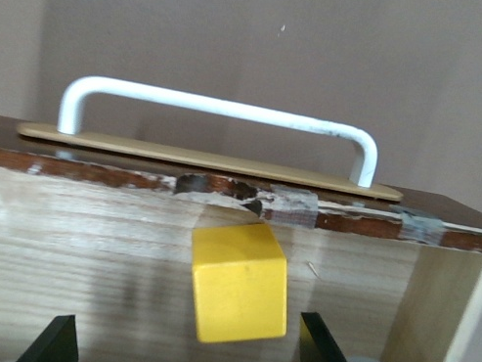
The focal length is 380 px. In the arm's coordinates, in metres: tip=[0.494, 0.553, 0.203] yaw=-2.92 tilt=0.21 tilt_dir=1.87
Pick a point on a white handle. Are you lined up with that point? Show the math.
White handle: pixel (224, 109)
Going straight down, the gripper lands at: (191, 285)
Offset right in the image: about 0.019 m
Offset up in the image: about 0.083 m
Image right, in the arm's axes = (cos(yaw), sin(yaw)) = (cos(-2.92), sin(-2.92)) = (-0.976, -0.220)
Image up, in the arm's axes = (-sin(yaw), cos(yaw)) = (0.220, -0.976)
Move = offset right * image right + offset up * image up = 0.019 * (-0.976, -0.220) + 0.083 * (0.220, -0.976) = (0.000, -0.085) m
Target = tip + move = (0.494, 0.553) + (0.000, -0.085) = (0.494, 0.468) m
Distance to move = sqrt(0.000^2 + (-0.085)^2) = 0.085 m
Lined up (within 0.02 m)? 0.085 >= 0.02, so no
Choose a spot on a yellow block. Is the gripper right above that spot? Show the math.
Yellow block: pixel (239, 280)
Going straight down, the gripper lands at: (191, 285)
Offset right in the image: about 0.024 m
Offset up in the image: about 0.003 m
Image right, in the arm's axes = (cos(yaw), sin(yaw)) = (cos(-2.92), sin(-2.92)) = (-0.976, -0.220)
Image up, in the arm's axes = (-sin(yaw), cos(yaw)) = (0.220, -0.976)
Move = offset right * image right + offset up * image up = 0.024 * (-0.976, -0.220) + 0.003 * (0.220, -0.976) = (-0.023, -0.008) m
Target = tip + move = (0.494, 0.553) + (-0.023, -0.008) = (0.471, 0.545) m
Distance to move = sqrt((-0.023)^2 + (-0.008)^2) = 0.024 m
Lined up (within 0.02 m)? 0.024 >= 0.02, so no
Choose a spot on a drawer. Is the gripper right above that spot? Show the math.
Drawer: pixel (96, 270)
Going straight down, the gripper lands at: (191, 285)
Offset right in the image: about -0.064 m
Offset up in the image: about -0.023 m (measured parallel to the ground, though from here the point appears above the landing spot)
Image right, in the arm's axes = (cos(yaw), sin(yaw)) = (cos(-2.92), sin(-2.92)) = (-0.976, -0.220)
Image up, in the arm's axes = (-sin(yaw), cos(yaw)) = (0.220, -0.976)
Move = offset right * image right + offset up * image up = -0.064 * (-0.976, -0.220) + (-0.023) * (0.220, -0.976) = (0.057, 0.037) m
Target = tip + move = (0.494, 0.553) + (0.057, 0.037) = (0.551, 0.590) m
Distance to move = sqrt(0.057^2 + 0.037^2) = 0.068 m
Lined up (within 0.02 m)? 0.068 >= 0.02, so no
